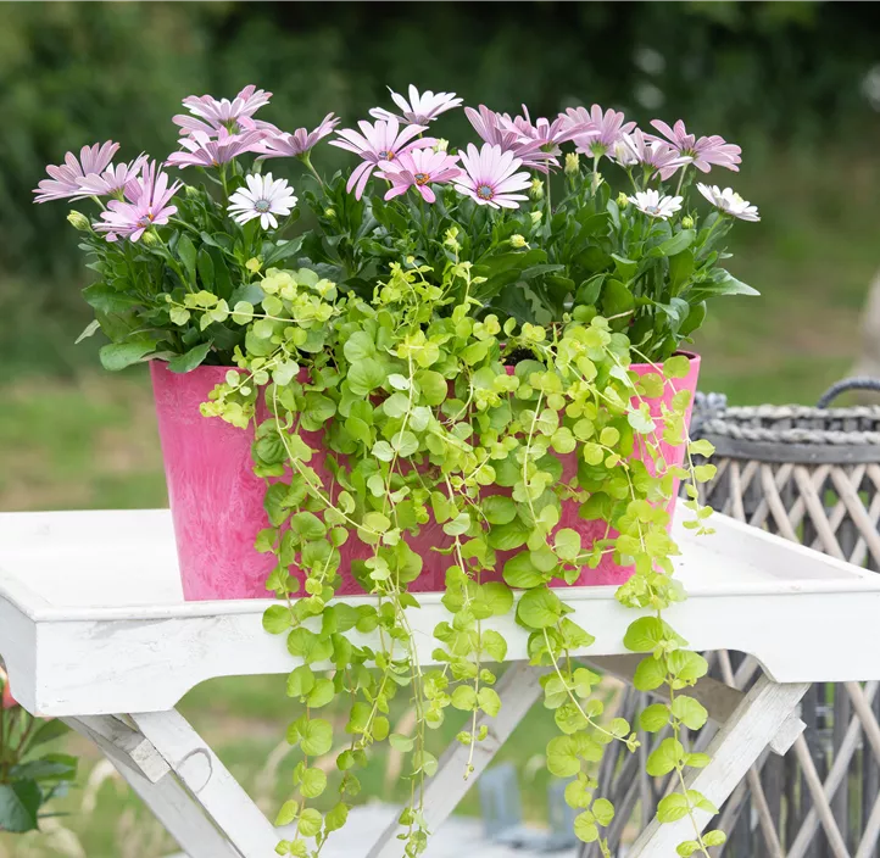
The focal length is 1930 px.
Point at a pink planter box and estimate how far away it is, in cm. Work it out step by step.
Pixel: (238, 497)
Edge pixels: (170, 488), (672, 502)
Span in pixels = sqrt((672 - 170)^2 + (502 - 488)^2) = 502 px
Real span ≈ 34.2 cm
Depth = focal length * real span / span in pixels = 1930 * 34.2 / 502 = 131.5 cm
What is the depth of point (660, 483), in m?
1.278
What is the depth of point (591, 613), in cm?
129.7
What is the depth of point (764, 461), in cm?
170.2
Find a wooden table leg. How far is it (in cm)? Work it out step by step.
Pixel: (457, 755)
Edge pixels: (386, 857), (540, 669)
Span in pixels = sqrt((540 - 386)^2 + (857 - 669)^2) = 243 px
Real span ≈ 21.0 cm
Depth = focal length * real span / span in pixels = 1930 * 21.0 / 243 = 166.8 cm
